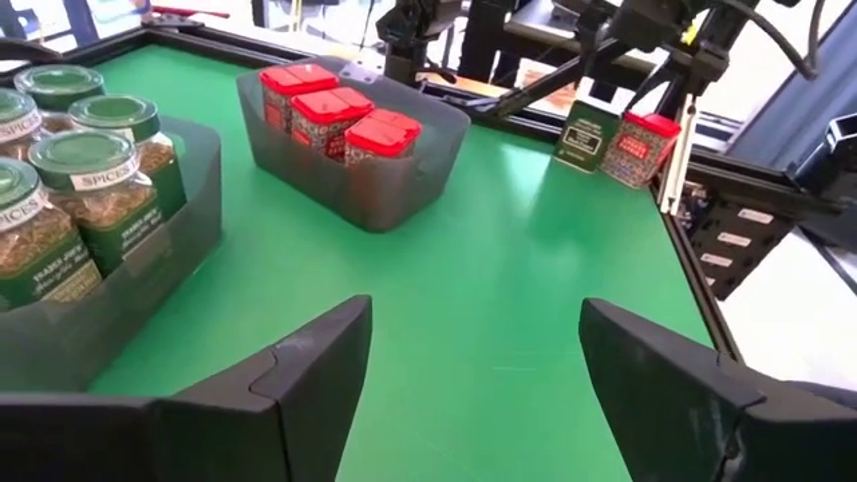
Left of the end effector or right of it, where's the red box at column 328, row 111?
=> left
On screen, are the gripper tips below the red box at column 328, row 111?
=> yes
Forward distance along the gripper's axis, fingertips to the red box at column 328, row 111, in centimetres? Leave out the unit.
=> 28.8
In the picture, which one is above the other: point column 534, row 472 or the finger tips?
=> the finger tips
